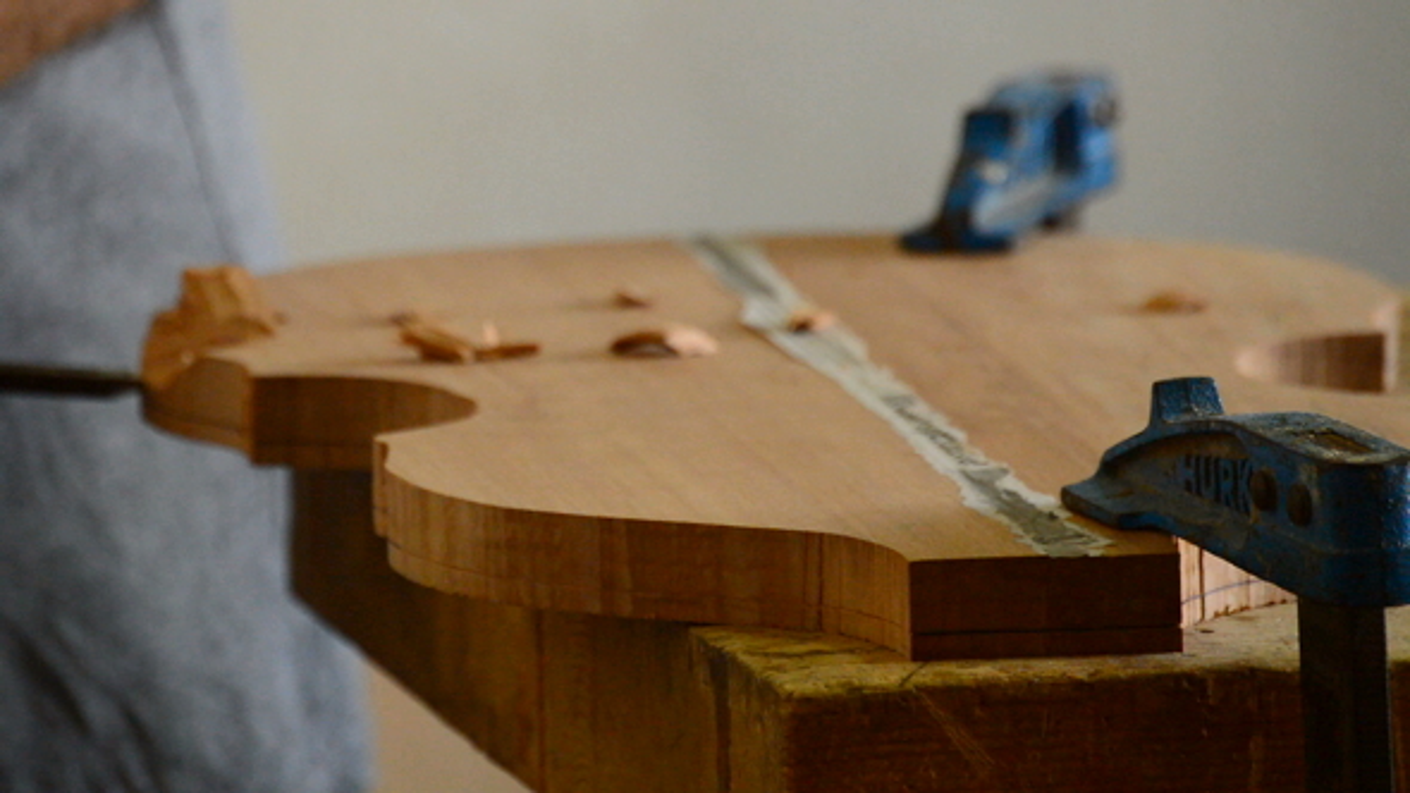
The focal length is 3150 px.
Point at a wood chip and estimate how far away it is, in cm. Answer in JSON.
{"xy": [457, 342], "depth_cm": 116.1}
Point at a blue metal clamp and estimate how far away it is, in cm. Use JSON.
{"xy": [1026, 163], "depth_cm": 145.4}
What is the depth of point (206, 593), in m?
1.810
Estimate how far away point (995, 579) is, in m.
0.894
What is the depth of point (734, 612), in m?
0.938
